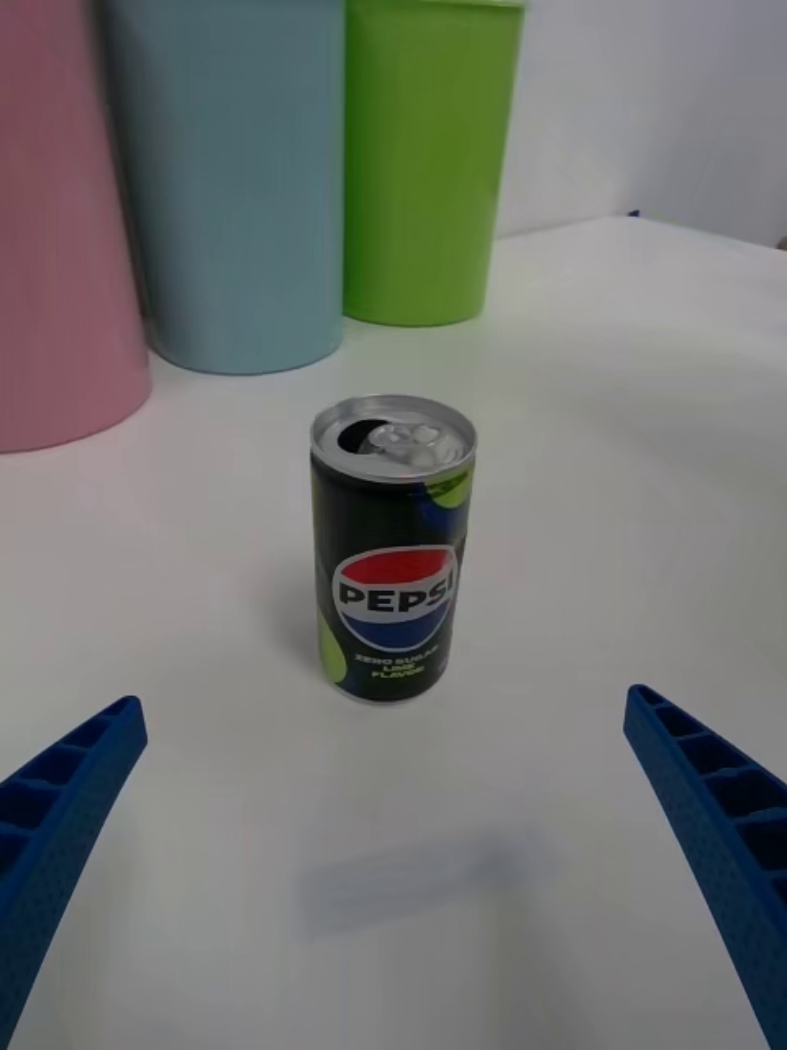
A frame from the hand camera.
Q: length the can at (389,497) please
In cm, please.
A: 11.3 cm.
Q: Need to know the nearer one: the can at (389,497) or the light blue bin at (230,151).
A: The can.
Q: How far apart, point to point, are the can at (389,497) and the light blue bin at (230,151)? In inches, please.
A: 11.8 in.
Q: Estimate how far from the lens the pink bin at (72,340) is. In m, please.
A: 0.360 m.
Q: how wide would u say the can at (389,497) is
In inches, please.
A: 1.9 in.
